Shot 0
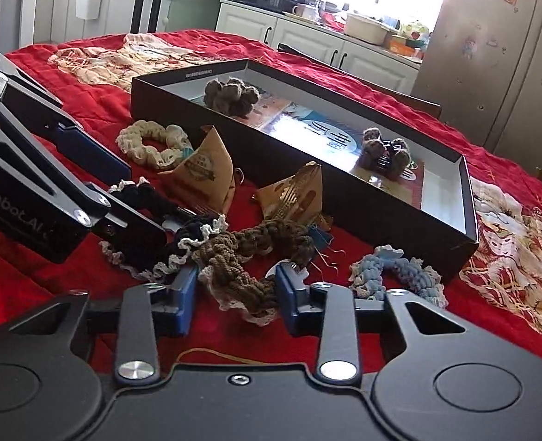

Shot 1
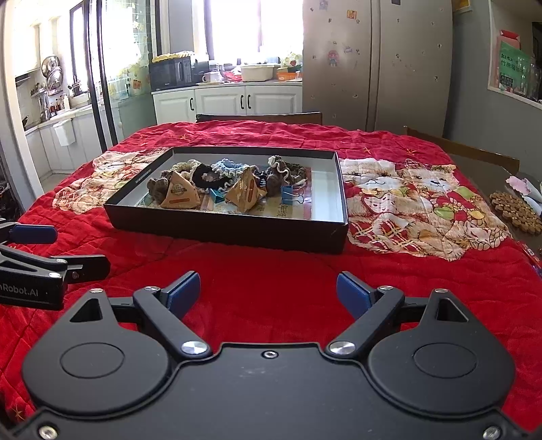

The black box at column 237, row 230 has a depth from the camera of 28 cm.
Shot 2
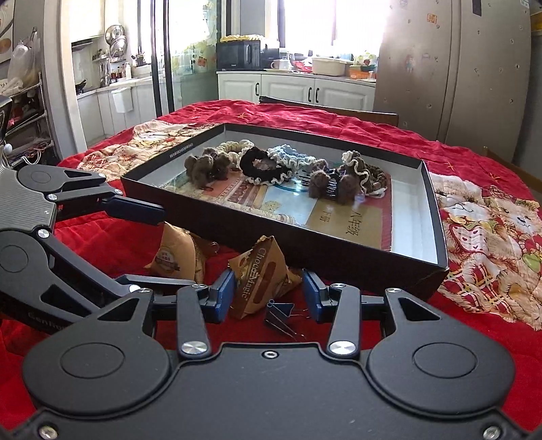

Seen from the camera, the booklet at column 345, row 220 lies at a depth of 24 cm.
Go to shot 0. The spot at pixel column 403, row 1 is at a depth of 177 cm.
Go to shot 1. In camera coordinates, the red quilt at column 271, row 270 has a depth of 26 cm.
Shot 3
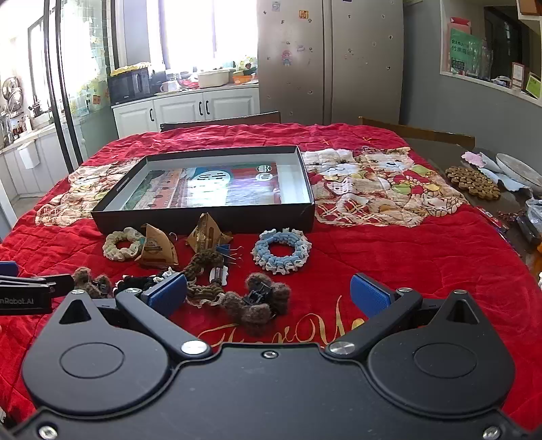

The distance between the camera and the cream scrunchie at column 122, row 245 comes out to 31 cm.
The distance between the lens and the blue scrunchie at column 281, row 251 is 28 cm.
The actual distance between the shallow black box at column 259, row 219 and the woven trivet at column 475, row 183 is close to 50 cm.
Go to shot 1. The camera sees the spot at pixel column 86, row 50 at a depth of 119 cm.
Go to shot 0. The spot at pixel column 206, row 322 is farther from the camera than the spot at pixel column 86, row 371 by 10 cm.
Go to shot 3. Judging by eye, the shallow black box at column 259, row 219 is 31 cm from the camera.
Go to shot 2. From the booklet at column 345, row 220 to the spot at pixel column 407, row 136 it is 38 cm.
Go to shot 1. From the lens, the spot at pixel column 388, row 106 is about 126 cm away.
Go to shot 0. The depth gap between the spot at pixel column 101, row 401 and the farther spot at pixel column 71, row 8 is 235 cm.
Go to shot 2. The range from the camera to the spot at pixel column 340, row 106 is 164 cm.
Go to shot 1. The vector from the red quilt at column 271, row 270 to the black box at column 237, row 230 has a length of 6 cm.
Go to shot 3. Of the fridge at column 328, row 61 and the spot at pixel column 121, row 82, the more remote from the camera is the spot at pixel column 121, row 82.
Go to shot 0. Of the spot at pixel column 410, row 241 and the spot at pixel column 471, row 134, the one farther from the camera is the spot at pixel column 471, row 134.
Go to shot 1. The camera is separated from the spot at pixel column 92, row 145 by 215 cm.
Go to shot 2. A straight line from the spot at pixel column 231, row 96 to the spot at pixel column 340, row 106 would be 95 cm long.
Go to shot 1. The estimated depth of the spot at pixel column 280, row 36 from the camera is 183 cm.
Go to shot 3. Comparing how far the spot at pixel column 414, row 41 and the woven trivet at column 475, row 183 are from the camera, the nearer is the woven trivet at column 475, row 183.
